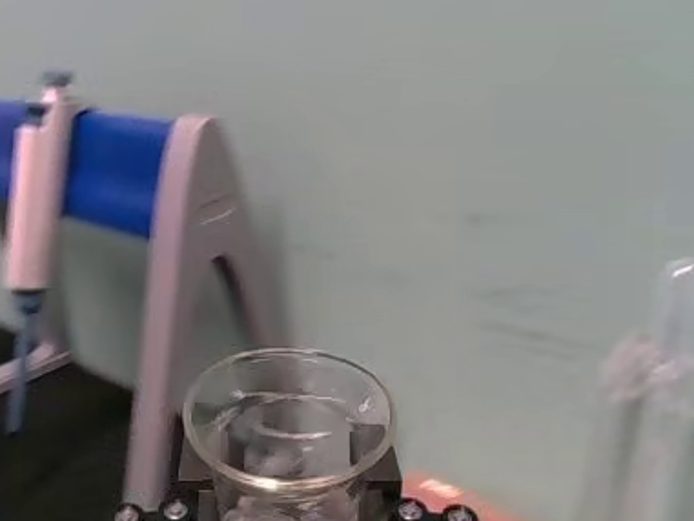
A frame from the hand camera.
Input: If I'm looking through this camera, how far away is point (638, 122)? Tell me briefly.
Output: 13.5 inches.
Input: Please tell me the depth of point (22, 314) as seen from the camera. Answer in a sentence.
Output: It's about 17.2 inches away.
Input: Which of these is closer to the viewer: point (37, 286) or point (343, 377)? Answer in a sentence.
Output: Point (343, 377) is nearer.
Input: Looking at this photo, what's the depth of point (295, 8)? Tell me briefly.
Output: Maybe 16.9 inches.
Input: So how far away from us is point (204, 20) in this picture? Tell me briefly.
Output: About 18.5 inches from the camera.
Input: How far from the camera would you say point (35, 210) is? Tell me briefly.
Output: 16.6 inches from the camera.
